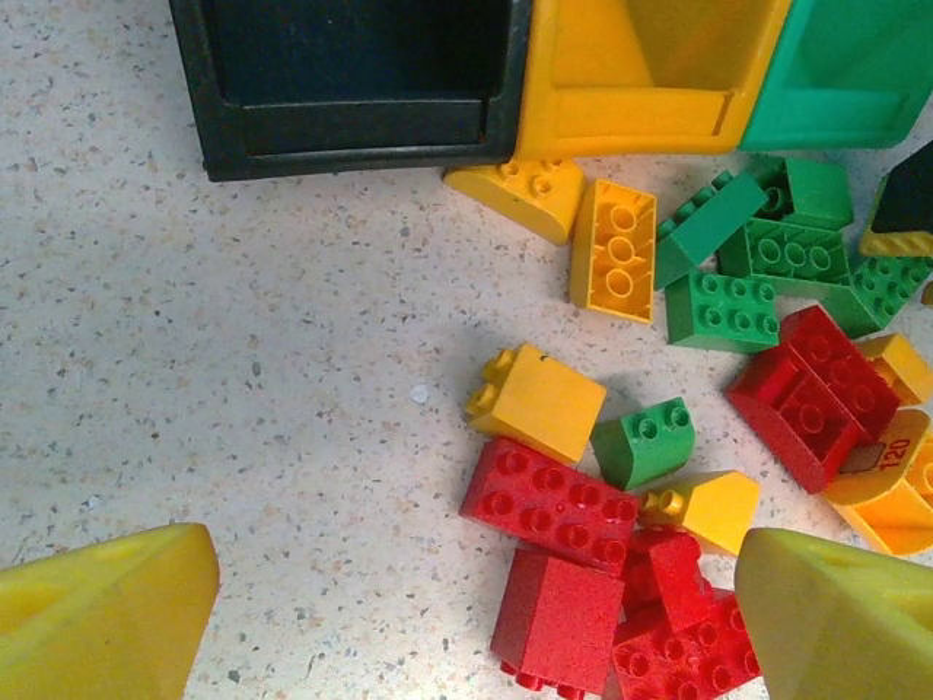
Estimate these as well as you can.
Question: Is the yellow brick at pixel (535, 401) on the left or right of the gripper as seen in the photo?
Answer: right

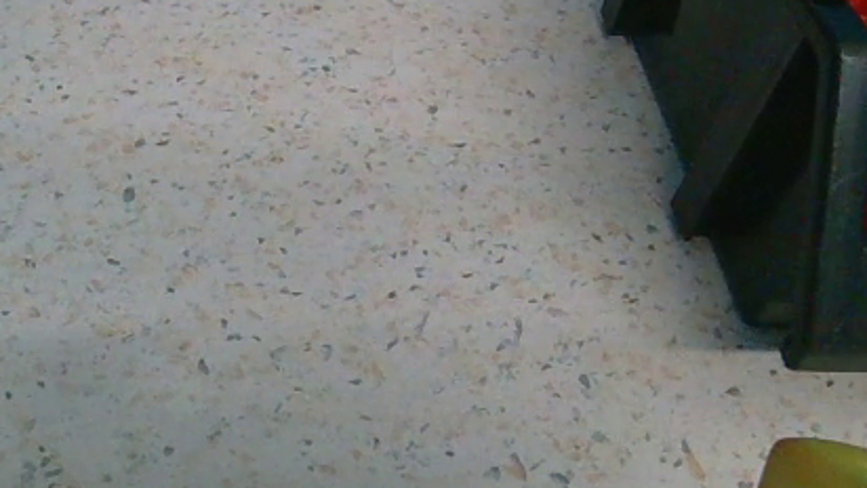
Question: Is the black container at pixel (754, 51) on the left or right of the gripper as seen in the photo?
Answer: right

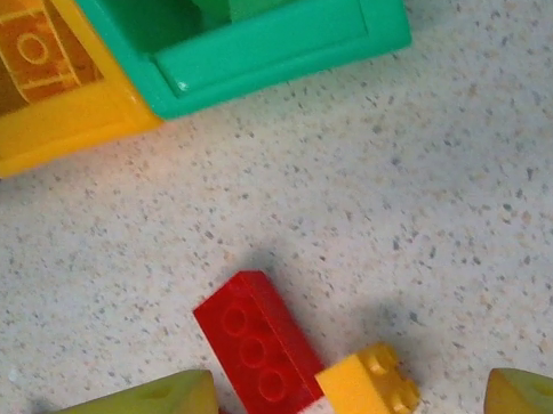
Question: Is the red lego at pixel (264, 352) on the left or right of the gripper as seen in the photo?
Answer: left

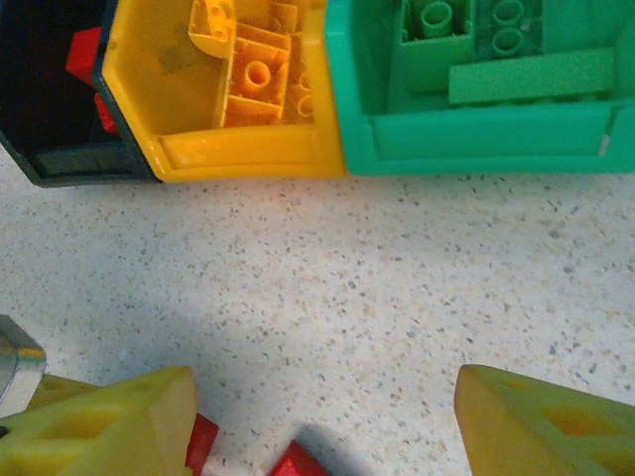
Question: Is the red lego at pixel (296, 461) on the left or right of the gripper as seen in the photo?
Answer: left

